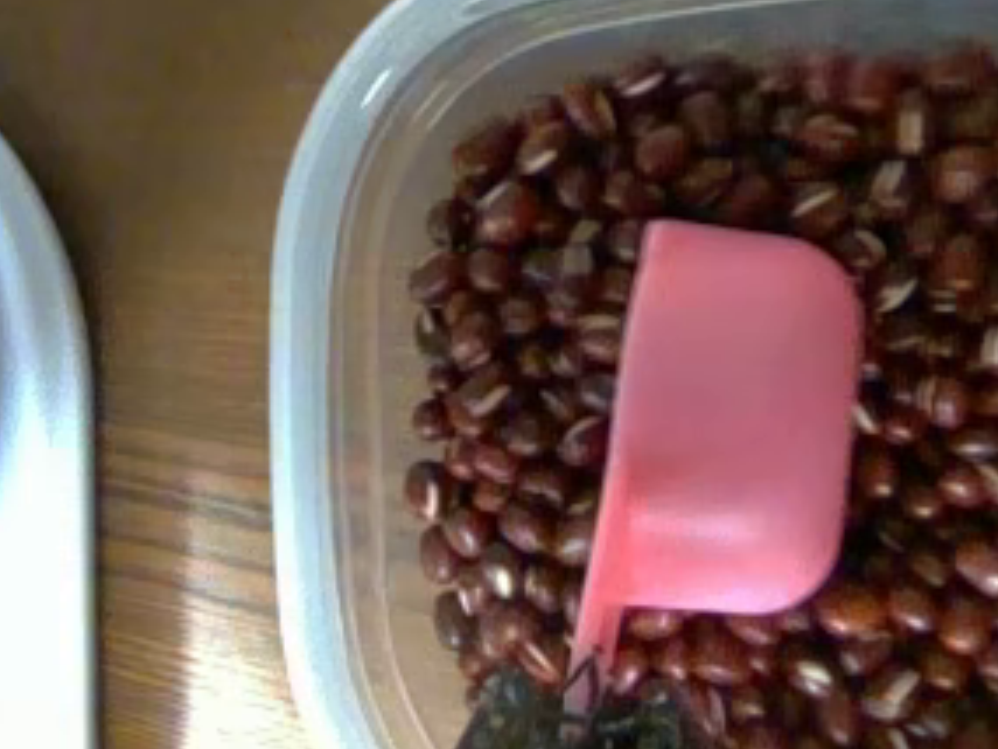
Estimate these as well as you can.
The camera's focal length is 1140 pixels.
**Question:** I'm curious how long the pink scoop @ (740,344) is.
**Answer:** 0.039 metres.

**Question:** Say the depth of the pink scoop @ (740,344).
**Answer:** 0.114 metres.

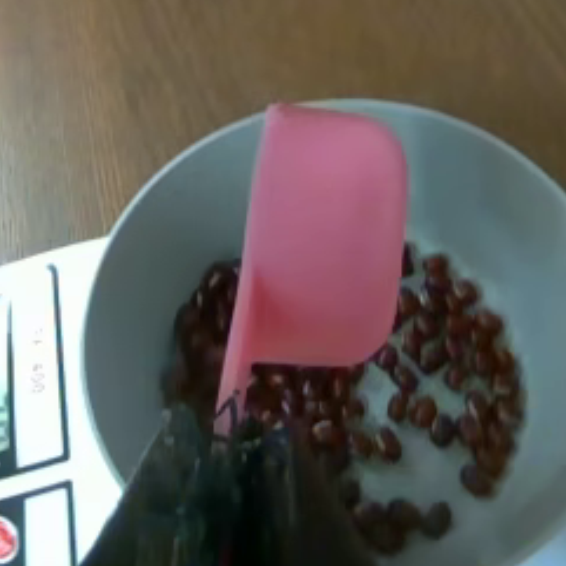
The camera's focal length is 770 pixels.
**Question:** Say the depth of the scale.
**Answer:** 0.223 metres.

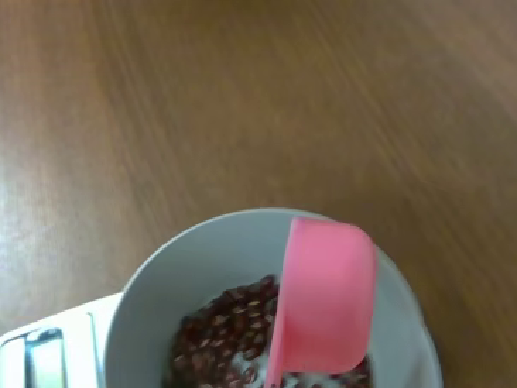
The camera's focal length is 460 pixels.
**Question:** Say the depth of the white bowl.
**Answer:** 0.212 metres.

